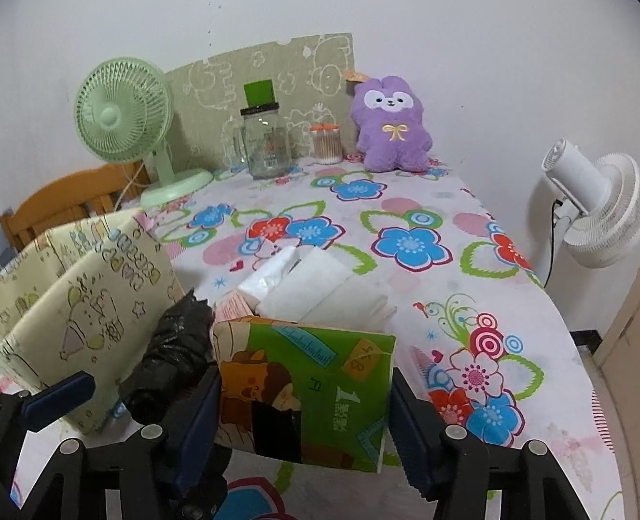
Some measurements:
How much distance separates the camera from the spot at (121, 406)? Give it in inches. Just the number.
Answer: 6.3
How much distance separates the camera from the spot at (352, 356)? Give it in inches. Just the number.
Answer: 3.9
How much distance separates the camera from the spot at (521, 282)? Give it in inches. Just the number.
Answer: 9.0
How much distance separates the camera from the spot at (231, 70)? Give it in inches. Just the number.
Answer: 21.6
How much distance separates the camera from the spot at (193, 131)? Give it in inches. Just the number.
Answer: 25.0
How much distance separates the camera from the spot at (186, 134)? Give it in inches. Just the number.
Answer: 25.2
